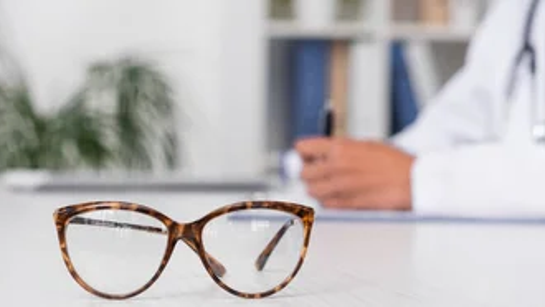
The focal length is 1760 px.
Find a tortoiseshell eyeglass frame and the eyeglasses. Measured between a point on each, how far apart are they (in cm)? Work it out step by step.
Tortoiseshell eyeglass frame: at (182, 235), depth: about 97.6 cm
Eyeglasses: at (152, 238), depth: about 98.5 cm
Difference across the image: about 1.7 cm
Depth difference = 98.5 - 97.6 = 0.9 cm
Distance = sqrt(difference across the image^2 + depth difference^2) = sqrt(1.7^2 + 0.9^2) = 1.9 cm
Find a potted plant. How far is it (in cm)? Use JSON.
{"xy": [14, 124], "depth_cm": 292.5}
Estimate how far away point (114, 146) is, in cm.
305.5
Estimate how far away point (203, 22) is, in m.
3.460
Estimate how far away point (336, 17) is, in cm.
331.4
